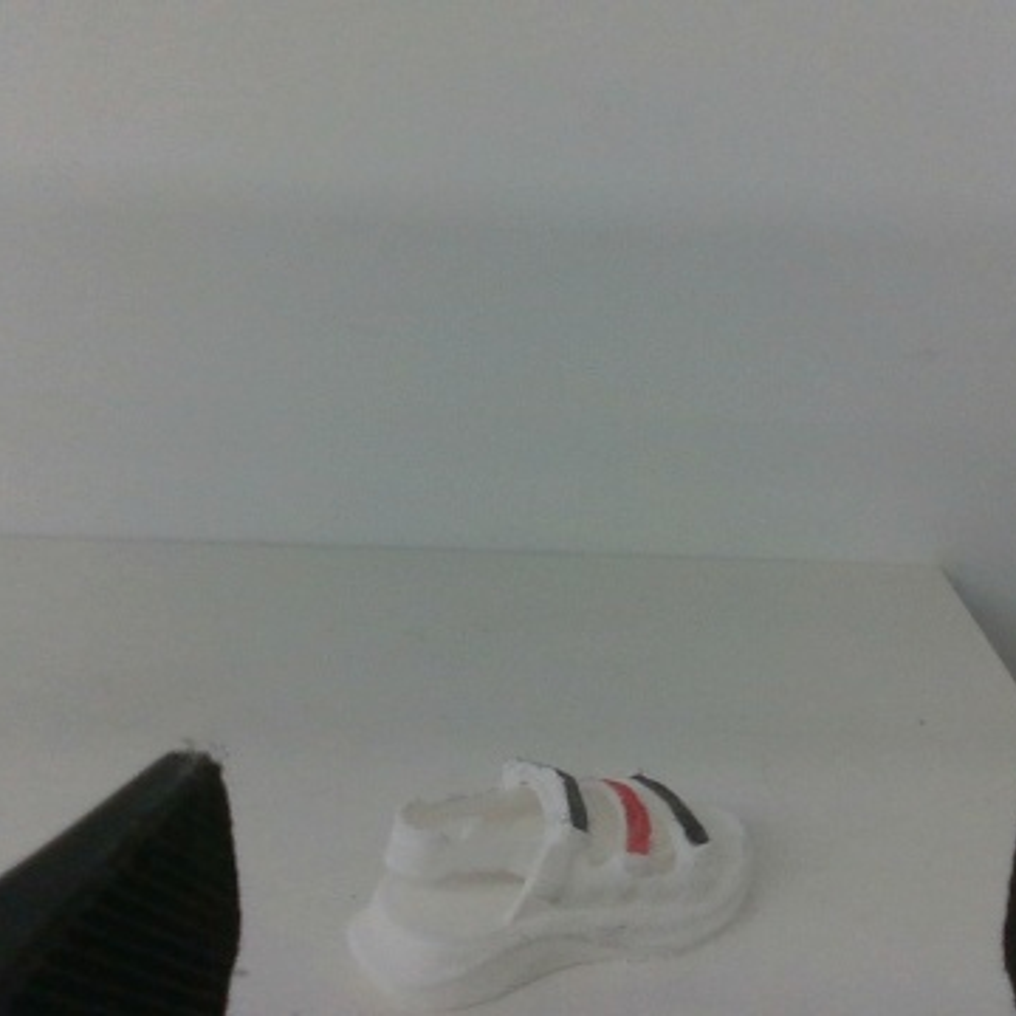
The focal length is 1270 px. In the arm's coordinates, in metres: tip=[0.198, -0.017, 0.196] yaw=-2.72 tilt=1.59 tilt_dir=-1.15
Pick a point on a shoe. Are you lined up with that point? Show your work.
Shoe: pixel (557, 867)
Where the gripper would land if lowered straight down: below the picture
Error right in the picture: about -0.003 m
Error up in the picture: about 0.233 m
Picture right, in the arm's axes = (cos(yaw), sin(yaw)) = (cos(-2.72), sin(-2.72)) = (-0.912, -0.409)
Picture up, in the arm's axes = (-sin(yaw), cos(yaw)) = (0.409, -0.912)
Move = error right * picture right + error up * picture up = -0.003 * (-0.912, -0.409) + 0.233 * (0.409, -0.912) = (0.098, -0.211) m
Goal = tip + move = (0.198, -0.017) + (0.098, -0.211) = (0.296, -0.228) m
Distance to move = sqrt(0.098^2 + (-0.211)^2) = 0.233 m
Lined up (within 0.02 m)? 0.233 >= 0.02, so no
